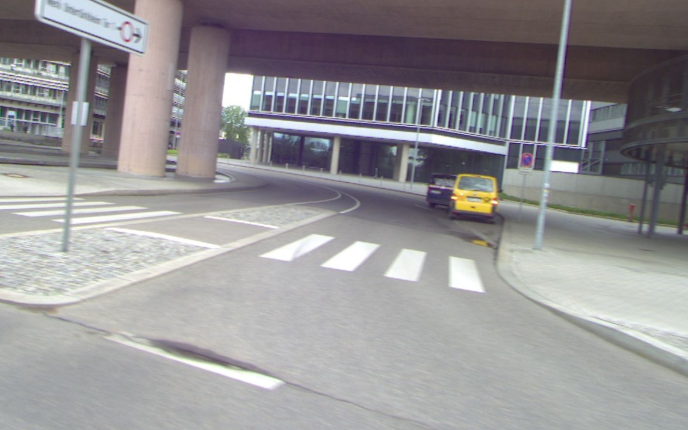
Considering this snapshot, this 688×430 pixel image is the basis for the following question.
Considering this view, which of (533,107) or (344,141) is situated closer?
(533,107)

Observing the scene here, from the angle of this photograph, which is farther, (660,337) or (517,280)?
(517,280)

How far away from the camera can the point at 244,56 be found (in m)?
38.6

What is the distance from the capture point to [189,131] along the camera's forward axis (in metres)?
28.4

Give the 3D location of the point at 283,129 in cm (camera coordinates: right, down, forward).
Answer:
(-752, -1017, 7234)

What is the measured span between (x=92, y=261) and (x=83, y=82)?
39.9 meters

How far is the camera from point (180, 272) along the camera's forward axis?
750 cm

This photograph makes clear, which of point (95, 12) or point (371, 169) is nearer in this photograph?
point (95, 12)

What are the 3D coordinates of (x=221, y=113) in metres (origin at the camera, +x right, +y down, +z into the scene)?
(-6.17, -4.91, 29.13)

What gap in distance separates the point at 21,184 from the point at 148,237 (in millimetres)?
8227

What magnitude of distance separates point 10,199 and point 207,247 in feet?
20.7

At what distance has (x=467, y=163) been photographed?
73046 mm

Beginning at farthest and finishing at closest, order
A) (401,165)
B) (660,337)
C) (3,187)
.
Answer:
(401,165), (3,187), (660,337)

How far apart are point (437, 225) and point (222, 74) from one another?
13612mm

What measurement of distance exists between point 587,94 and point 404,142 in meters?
30.9

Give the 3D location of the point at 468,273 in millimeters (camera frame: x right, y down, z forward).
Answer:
(2197, 1001, 11078)

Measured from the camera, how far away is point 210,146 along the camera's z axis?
94.2 ft

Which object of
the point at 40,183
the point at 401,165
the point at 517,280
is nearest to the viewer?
the point at 517,280

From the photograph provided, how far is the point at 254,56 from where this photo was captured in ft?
126

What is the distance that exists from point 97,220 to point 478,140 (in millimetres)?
62086

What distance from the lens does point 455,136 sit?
67349 mm

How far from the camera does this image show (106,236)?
30.1ft

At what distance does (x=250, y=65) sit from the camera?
1617 inches
